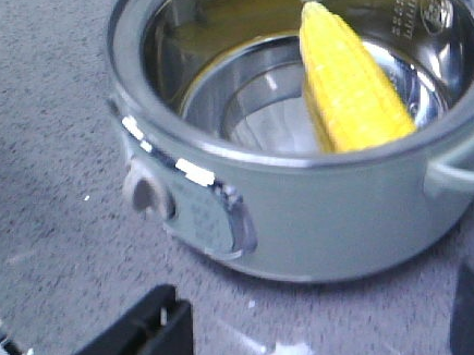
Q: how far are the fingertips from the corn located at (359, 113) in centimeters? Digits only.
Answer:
22.0
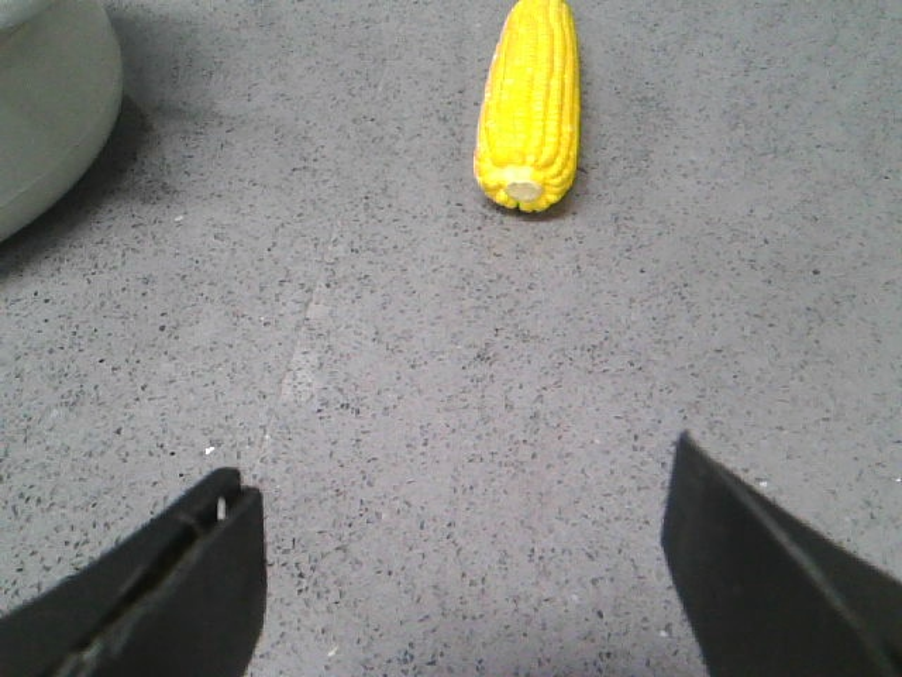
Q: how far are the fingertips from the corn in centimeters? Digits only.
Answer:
24.9
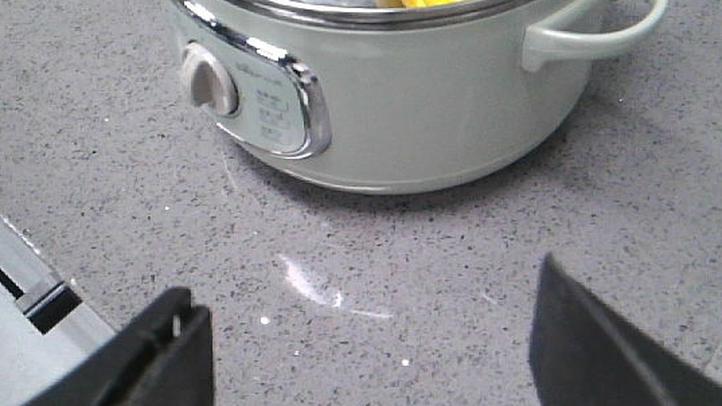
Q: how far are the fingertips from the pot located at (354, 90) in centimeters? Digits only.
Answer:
18.6
